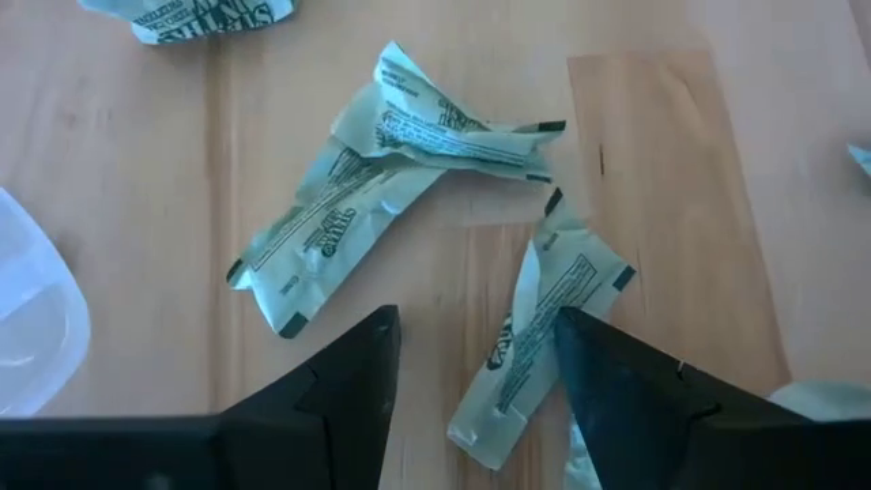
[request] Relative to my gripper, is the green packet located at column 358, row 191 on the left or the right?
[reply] Left
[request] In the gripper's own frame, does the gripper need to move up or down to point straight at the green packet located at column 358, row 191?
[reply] Up
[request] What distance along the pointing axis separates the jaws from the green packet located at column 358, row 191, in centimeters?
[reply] 1.1cm
